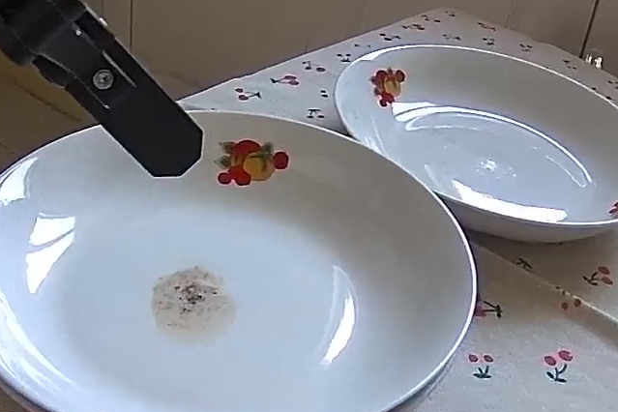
To move the brown stain farther from the middle of the picture, which way would it have to go, left or right? left
To put the brown stain dead centre, is aiming the camera a bit more to the right the correct fix? no
